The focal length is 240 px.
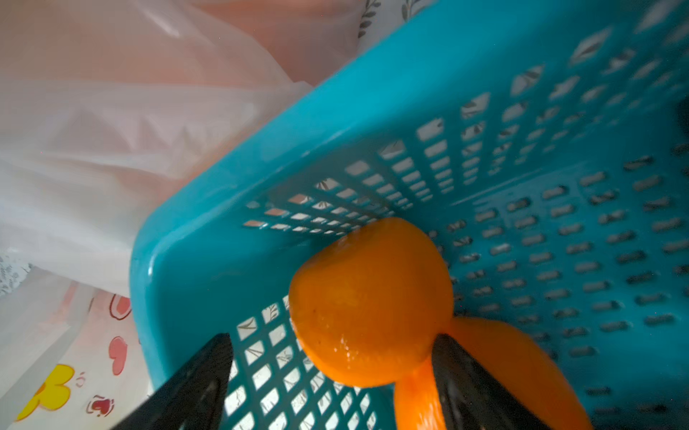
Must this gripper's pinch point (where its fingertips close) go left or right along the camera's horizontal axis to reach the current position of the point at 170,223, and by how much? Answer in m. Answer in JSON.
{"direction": "left", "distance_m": 0.052}

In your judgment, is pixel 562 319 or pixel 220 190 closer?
pixel 220 190

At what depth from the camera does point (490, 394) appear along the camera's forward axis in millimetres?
64

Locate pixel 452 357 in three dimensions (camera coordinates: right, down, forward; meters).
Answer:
(0.040, 0.045, 0.080)

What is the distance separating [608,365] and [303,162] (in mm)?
168

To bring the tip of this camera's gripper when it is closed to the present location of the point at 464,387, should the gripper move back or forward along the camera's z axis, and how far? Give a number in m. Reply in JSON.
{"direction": "back", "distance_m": 0.022}

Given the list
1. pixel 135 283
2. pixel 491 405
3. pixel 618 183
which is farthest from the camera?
pixel 618 183

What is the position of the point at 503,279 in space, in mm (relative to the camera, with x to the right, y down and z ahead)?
(91, 34, 129)

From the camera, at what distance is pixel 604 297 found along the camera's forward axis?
0.372 feet

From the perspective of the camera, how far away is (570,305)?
0.389ft

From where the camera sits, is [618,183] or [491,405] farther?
[618,183]

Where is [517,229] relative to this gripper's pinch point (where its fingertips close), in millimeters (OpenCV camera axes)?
(95, -42, 30)

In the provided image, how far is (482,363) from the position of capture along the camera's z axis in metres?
0.09

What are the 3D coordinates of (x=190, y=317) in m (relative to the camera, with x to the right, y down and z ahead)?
(-0.056, 0.038, 0.093)

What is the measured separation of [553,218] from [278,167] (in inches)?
5.33

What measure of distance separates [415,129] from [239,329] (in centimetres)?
10.4

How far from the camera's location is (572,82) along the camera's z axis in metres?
0.06

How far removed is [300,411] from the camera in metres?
0.12

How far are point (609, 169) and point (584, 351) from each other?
8.2cm

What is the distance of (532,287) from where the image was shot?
0.408ft

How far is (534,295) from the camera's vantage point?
0.12 meters

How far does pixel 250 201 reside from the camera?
2.75 inches

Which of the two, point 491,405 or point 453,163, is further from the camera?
point 453,163

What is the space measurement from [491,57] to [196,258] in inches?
4.09

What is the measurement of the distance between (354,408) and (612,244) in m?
0.16

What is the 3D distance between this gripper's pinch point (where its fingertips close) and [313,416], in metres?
0.06

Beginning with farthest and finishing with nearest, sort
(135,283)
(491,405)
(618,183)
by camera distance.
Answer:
(618,183)
(135,283)
(491,405)
